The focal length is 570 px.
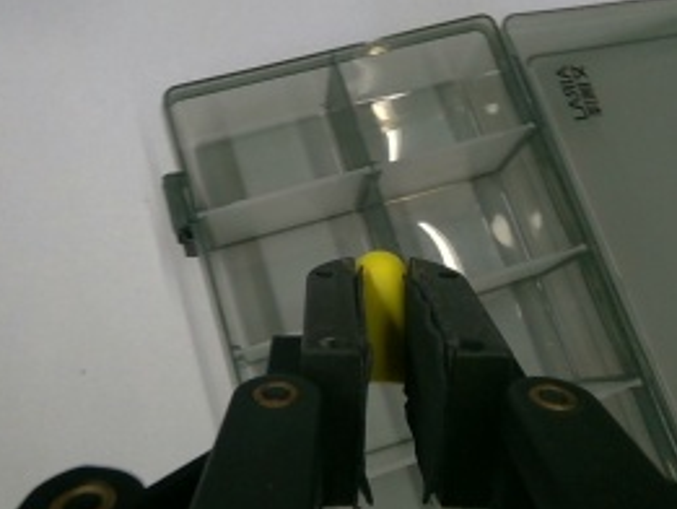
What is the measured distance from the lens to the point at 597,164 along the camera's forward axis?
9.48 inches

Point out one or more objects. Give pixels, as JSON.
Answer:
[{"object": "grey see-through compartment box", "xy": [278, 162]}]

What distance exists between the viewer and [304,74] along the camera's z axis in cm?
21.5

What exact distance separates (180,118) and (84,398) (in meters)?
0.11

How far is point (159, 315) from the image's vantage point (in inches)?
8.79

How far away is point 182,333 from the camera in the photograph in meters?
0.22

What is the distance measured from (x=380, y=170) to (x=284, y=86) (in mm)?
54

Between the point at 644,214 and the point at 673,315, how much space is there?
4.3 centimetres

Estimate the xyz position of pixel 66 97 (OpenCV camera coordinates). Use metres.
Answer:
(-0.120, -0.069, 0.244)

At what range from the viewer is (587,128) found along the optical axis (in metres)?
0.24

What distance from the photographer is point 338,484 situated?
0.07 meters

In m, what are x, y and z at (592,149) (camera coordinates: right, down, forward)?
(0.107, -0.044, 0.242)

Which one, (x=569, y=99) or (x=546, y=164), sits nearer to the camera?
(x=546, y=164)

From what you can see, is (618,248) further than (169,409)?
Yes

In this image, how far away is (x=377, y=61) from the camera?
21.9 cm

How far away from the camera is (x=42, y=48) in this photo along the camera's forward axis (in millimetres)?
249

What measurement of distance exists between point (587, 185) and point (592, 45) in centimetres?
6.5
